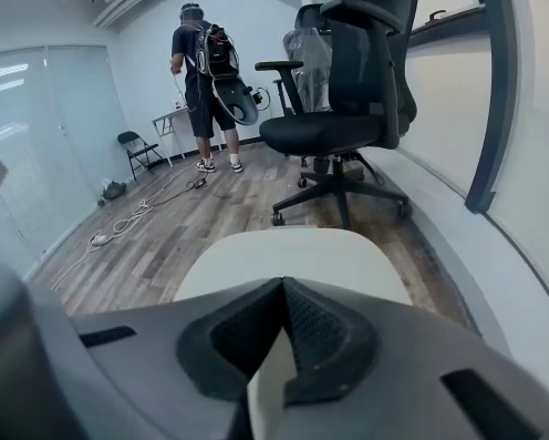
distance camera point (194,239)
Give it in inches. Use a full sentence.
Point (194,239) appears at a camera distance of 34.6in.
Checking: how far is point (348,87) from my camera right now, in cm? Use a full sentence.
The range from the camera to point (348,87) is 60.7cm.
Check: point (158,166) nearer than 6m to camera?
Yes
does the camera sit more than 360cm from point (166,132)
No
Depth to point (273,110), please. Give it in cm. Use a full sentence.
Looking through the camera, point (273,110) is about 205.3cm away.
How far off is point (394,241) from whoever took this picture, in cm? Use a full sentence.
Seen from the camera, point (394,241) lies at a depth of 60.6cm.
